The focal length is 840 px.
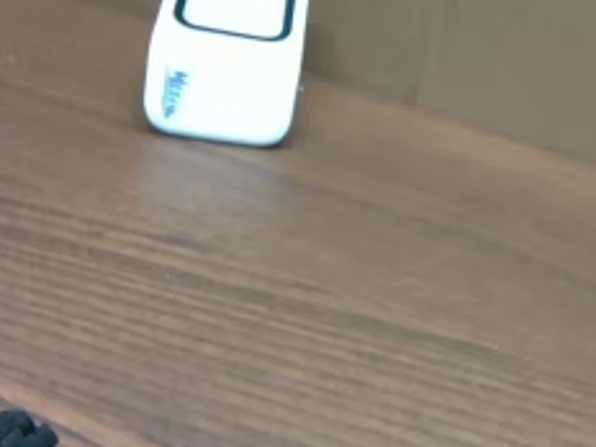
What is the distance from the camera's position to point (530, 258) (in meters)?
0.481

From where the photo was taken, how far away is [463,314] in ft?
1.399

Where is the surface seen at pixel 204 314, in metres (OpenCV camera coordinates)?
(-0.040, 0.041, 0.405)

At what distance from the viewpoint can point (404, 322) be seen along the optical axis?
418 millimetres

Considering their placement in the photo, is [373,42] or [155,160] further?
[373,42]

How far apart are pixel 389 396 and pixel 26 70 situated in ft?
1.167

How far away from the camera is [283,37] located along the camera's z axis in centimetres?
53.6

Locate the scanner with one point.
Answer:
[227, 47]

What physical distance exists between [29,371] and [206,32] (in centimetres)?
24.4

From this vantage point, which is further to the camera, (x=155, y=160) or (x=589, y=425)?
(x=155, y=160)

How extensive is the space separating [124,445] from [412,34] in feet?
1.293

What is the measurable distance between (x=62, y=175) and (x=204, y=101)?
0.305 feet

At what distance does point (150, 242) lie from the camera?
17.59 inches

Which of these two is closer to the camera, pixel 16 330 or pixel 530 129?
pixel 16 330

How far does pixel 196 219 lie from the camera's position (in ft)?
1.544

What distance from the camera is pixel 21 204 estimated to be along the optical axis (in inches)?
18.15

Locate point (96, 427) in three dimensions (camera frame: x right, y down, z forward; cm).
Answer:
(-7.2, 7.5, 34.3)

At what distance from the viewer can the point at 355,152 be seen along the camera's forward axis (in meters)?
0.562
